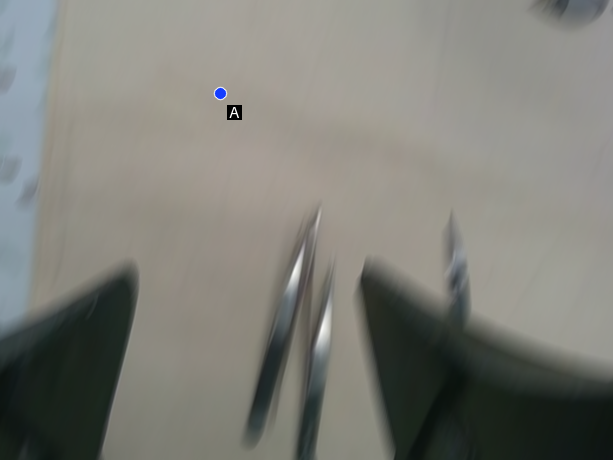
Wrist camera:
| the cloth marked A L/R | left |
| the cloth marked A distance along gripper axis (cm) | 17.0 |
